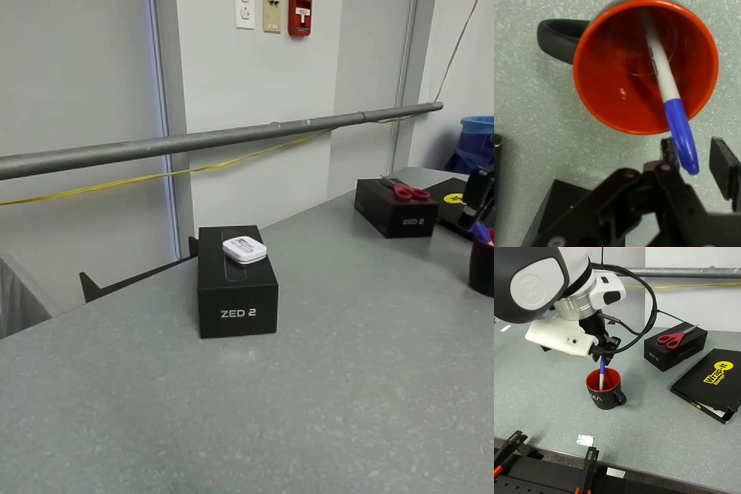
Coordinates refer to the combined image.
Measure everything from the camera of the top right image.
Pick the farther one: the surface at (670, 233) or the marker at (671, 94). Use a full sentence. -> Of the surface at (670, 233) and the marker at (671, 94), the one sitting further away is the marker at (671, 94).
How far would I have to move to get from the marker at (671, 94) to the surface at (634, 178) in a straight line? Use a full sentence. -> The actual distance between the marker at (671, 94) and the surface at (634, 178) is close to 6.5 centimeters.
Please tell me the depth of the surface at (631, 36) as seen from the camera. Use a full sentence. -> The camera sees the surface at (631, 36) at a depth of 21.2 centimeters.
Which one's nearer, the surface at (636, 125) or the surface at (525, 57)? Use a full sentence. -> When the surface at (636, 125) and the surface at (525, 57) are compared by distance to the camera, the closer is the surface at (636, 125).
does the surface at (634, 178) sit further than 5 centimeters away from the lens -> Yep
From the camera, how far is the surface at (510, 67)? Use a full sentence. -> The distance from the camera to the surface at (510, 67) is 24.6 centimeters.
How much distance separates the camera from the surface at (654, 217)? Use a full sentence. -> Looking through the camera, the surface at (654, 217) is about 36.8 centimeters away.
